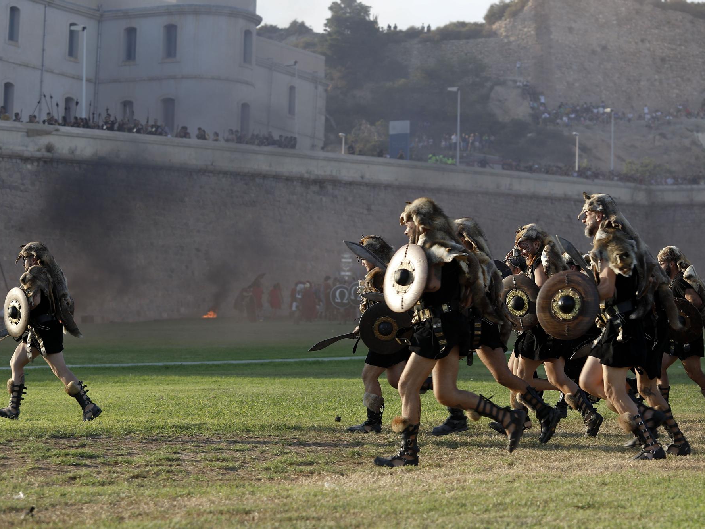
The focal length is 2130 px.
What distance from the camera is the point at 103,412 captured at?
21.2 metres

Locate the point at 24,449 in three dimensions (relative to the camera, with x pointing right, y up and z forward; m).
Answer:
(-2.48, -1.40, 16.11)

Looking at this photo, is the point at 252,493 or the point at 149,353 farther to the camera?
the point at 149,353

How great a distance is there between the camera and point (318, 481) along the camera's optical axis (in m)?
13.8

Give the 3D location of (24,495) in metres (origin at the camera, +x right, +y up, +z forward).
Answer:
(-1.93, -1.36, 12.52)

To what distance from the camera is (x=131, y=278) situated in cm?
7745

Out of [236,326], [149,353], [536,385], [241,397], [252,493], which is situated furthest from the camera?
[236,326]

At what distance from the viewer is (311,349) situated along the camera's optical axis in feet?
64.9

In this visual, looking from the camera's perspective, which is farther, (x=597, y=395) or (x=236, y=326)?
(x=236, y=326)

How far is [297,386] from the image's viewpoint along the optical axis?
27735mm

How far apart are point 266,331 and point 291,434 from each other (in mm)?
42267

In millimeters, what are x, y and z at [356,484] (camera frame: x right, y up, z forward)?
(25, -1388, 13461)

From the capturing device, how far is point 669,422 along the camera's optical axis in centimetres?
1609

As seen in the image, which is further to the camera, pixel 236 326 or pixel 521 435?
pixel 236 326

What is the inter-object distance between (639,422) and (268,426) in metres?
4.56

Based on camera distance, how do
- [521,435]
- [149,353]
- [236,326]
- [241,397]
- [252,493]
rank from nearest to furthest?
[252,493] < [521,435] < [241,397] < [149,353] < [236,326]

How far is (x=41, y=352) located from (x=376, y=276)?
3.54 metres

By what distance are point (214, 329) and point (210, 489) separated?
4976 cm

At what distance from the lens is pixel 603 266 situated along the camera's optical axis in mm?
15654

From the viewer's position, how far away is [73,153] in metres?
75.4

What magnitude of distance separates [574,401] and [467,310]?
3.82 m

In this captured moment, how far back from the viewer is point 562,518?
36.9ft

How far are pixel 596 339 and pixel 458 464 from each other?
2.39m
